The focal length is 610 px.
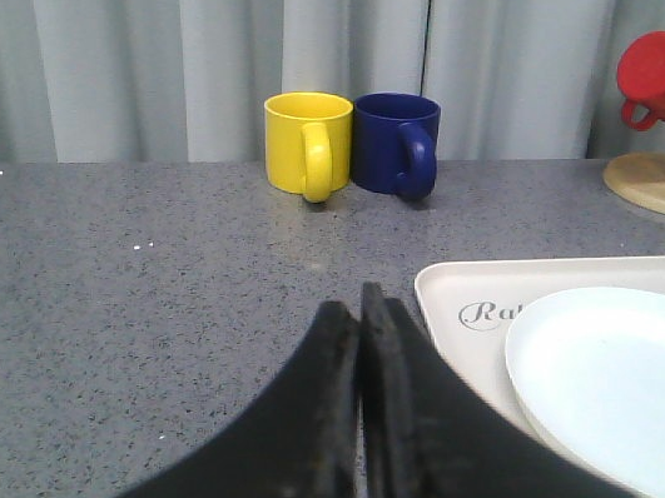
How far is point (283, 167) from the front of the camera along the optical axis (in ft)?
1.985

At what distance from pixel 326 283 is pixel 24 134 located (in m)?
0.424

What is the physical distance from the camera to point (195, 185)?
0.625 metres

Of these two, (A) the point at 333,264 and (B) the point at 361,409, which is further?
(A) the point at 333,264

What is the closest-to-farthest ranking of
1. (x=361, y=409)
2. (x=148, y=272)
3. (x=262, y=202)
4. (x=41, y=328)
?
(x=361, y=409)
(x=41, y=328)
(x=148, y=272)
(x=262, y=202)

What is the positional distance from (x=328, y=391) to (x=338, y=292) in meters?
0.380

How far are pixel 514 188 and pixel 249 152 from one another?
0.960 feet

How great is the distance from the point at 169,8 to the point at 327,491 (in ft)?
2.085

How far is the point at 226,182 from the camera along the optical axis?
0.635m

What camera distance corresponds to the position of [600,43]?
63.5 centimetres

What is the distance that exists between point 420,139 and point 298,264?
0.166 meters

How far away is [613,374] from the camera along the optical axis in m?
0.389

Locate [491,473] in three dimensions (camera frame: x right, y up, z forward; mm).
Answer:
(16, -23, 65)

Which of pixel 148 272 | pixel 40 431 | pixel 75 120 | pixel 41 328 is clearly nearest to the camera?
pixel 40 431

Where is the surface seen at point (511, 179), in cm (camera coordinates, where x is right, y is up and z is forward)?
(19.4, 7.5, 65.5)

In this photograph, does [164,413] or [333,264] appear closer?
[164,413]

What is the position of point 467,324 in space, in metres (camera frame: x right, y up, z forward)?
(0.095, -0.053, 0.433)

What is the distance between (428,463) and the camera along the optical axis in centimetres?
6.8

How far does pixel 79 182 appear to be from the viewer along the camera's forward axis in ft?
2.068

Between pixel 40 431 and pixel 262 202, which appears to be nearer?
pixel 40 431

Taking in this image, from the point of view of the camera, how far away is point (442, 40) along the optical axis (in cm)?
61.9

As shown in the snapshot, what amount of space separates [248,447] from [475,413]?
2.8 cm

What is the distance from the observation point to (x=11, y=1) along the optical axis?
614 millimetres
